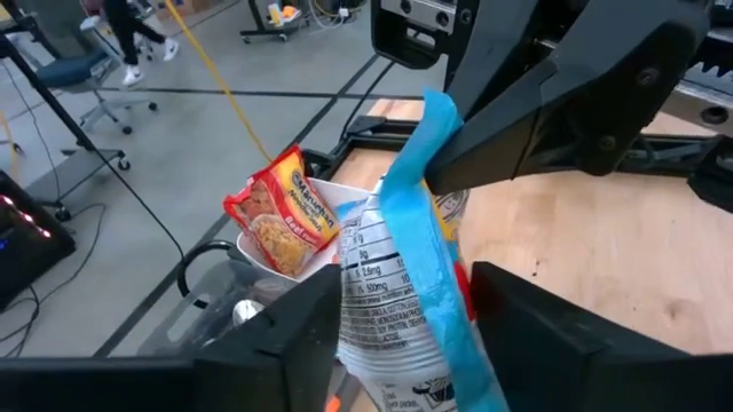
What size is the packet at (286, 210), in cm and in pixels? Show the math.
Actual size ≈ 12.3 cm
Opposite edges: (257, 173), (318, 250)
Size in the image = sqrt((318 - 257)^2 + (250 - 173)^2) = 98 px
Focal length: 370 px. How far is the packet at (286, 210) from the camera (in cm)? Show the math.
Depth = focal length * actual size / size in the image = 370 * 12.3 / 98 = 46.4 cm
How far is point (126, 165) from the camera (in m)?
2.645
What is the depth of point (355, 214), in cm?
10.2
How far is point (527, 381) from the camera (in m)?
0.078
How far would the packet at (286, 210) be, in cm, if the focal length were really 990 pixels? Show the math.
Depth = focal length * actual size / size in the image = 990 * 12.3 / 98 = 124.3 cm
